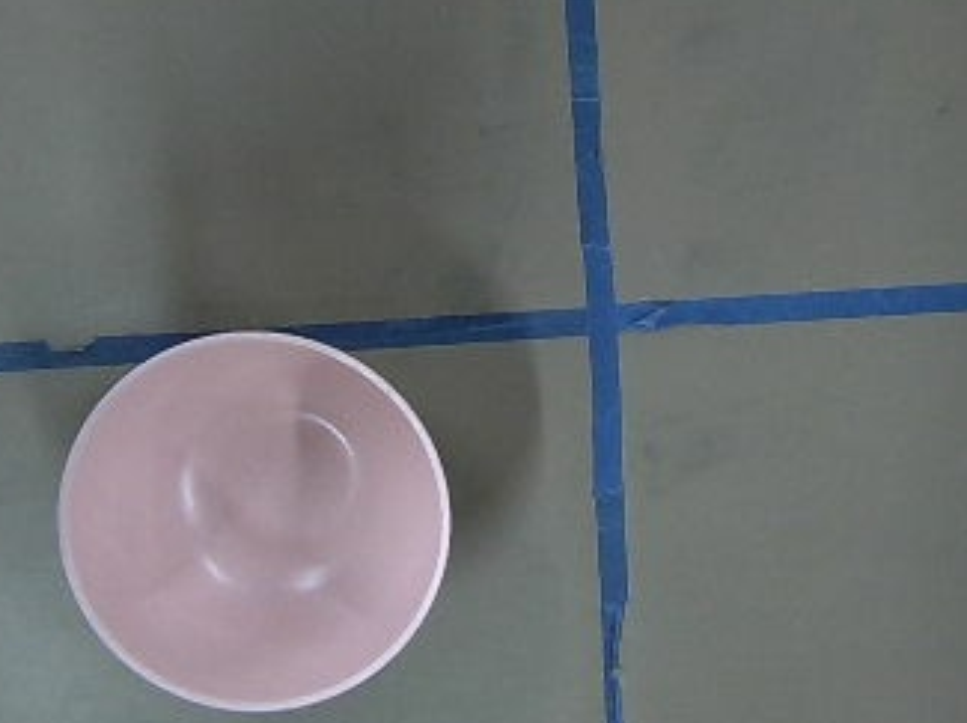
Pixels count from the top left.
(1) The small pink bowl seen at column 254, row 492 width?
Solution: about 119 millimetres
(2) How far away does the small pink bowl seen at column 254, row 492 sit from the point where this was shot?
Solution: about 484 millimetres
